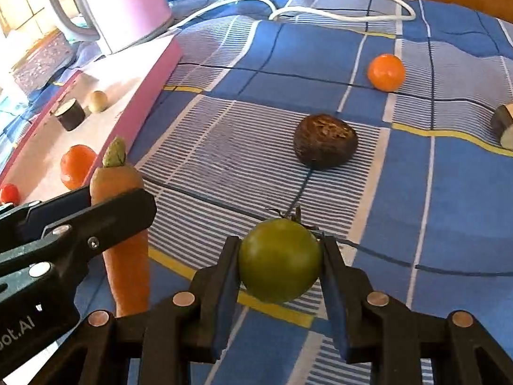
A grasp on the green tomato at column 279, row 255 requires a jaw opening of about 0.03 meters.
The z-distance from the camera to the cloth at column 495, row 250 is 0.13 meters.
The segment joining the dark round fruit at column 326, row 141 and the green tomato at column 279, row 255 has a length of 0.10 meters.
